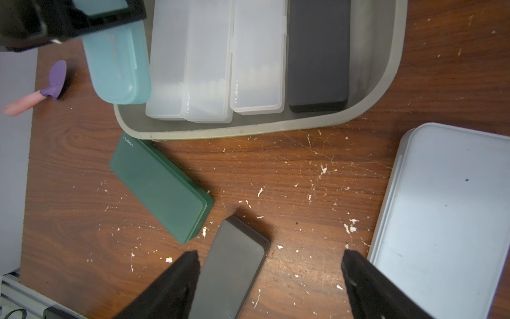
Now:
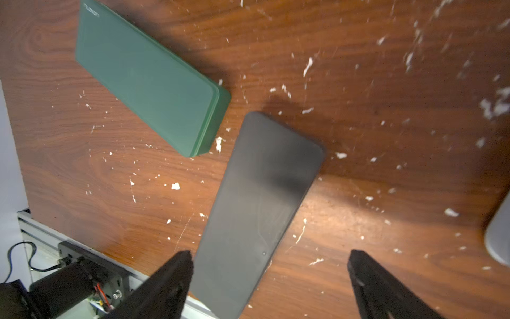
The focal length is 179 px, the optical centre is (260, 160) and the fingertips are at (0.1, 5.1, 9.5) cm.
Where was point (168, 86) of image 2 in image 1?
[174, 196]
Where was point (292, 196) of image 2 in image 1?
[247, 276]
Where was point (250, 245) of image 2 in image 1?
[220, 311]
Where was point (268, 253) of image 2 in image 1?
[232, 317]
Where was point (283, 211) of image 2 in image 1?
[243, 286]
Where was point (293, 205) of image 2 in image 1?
[250, 279]
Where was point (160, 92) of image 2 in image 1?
[167, 199]
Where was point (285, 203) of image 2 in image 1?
[243, 280]
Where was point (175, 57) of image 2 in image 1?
[181, 180]
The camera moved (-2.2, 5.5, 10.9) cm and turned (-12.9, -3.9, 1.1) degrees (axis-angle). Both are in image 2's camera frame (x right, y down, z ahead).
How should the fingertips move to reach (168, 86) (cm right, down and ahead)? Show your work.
Same point in image 1: (174, 196)
Lens distortion: small, but non-square pixels can throw off triangulation
Estimated depth ≈ 17.1 cm
Right of the camera ≈ -8.8 cm
Down from the camera ≈ -6.6 cm
From the fingertips = (right, down, depth) − fingertips = (-8.8, -6.6, 17.1) − (0.1, 5.1, 9.5) = (-8.9, -11.7, 7.6) cm
If I closed now, would that point be between the fingertips? no
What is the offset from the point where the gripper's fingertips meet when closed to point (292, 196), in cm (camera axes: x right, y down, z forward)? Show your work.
Same point in image 1: (247, 276)
Lens distortion: small
With the camera's turn undone = (247, 276) rotated by (12.9, 3.9, -1.1) degrees = (262, 225)
Parallax in x = 262 − 292 = -30 px
Pixels from centre = 262 − 260 = 2 px
Depth = (focal length × move right − pixels from centre × move ahead) / parallax = (179 × (-2.2) − 2 × 10.9) / (-30) = (-393.8 − 21.8) / (-30) = -415.6 / (-30) = 13.9 cm
Right of the camera ≈ 2.4 cm
Down from the camera ≈ 2.6 cm
From the fingertips = (right, down, depth) − fingertips = (2.4, 2.6, 13.9) − (0.1, 5.1, 9.5) = (2.3, -2.5, 4.4) cm
If I closed now, would that point be between the fingertips? no
